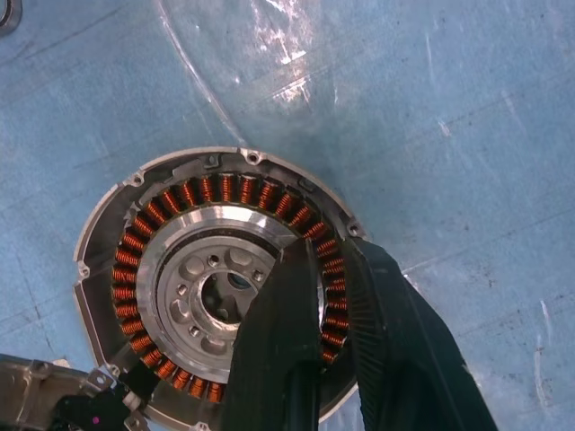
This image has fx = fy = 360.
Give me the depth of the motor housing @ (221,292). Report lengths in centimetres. Roughly 11.5 cm
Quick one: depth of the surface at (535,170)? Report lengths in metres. Roughly 0.122 m
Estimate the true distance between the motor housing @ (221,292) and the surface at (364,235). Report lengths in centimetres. Roughly 4.9 cm
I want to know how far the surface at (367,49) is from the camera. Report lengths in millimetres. Roughly 119 mm
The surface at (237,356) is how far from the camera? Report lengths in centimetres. Roughly 6.3 cm
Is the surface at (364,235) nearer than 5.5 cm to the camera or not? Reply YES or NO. NO
